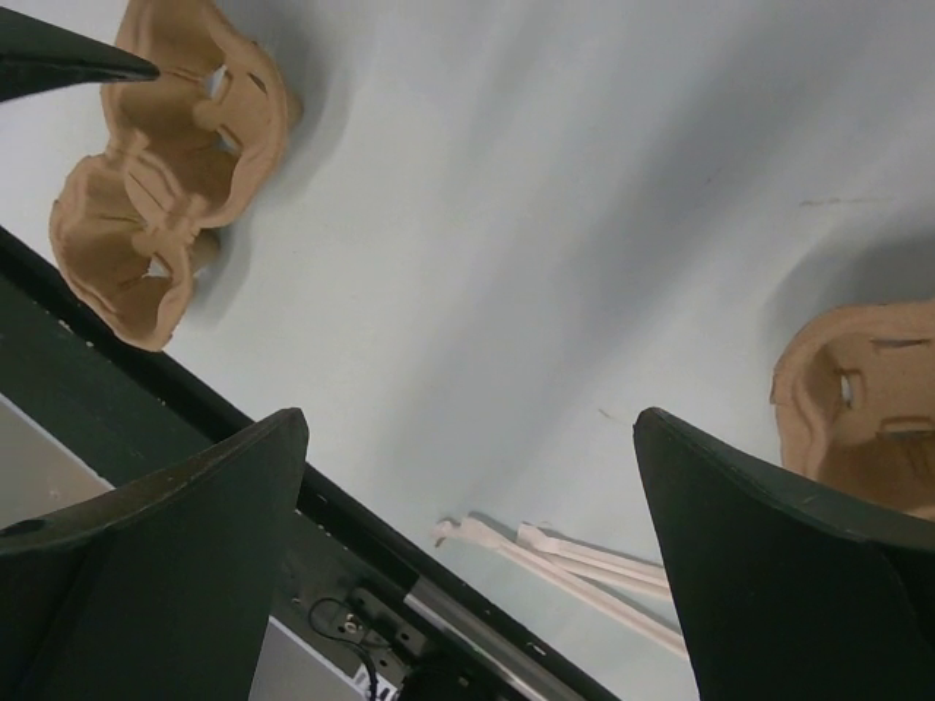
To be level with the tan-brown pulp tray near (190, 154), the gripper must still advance 20.6cm.
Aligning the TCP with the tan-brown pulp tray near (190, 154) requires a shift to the left.
